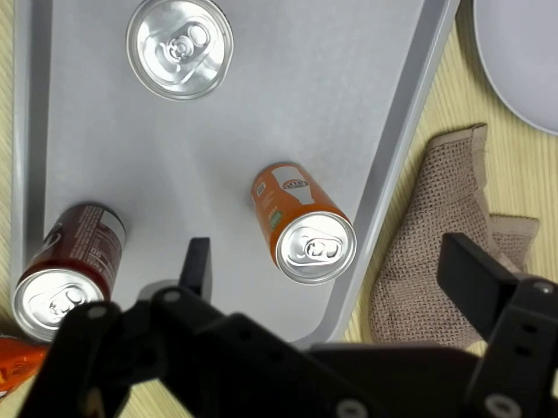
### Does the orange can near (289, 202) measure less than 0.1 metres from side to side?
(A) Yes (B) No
A

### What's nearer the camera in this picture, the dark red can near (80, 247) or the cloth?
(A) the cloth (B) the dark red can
B

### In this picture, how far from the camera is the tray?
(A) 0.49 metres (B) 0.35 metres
B

